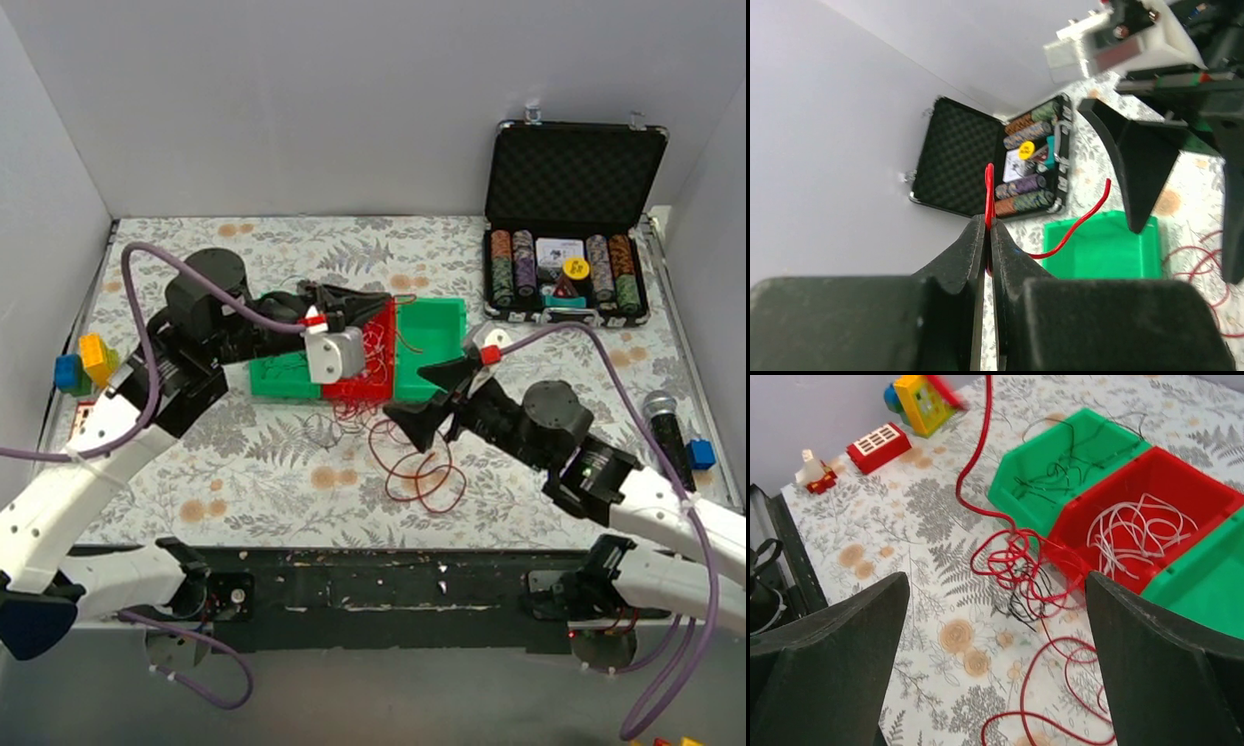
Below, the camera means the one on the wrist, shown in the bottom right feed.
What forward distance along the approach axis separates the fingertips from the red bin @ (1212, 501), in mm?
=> Around 187 millimetres forward.
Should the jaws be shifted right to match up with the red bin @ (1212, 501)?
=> yes
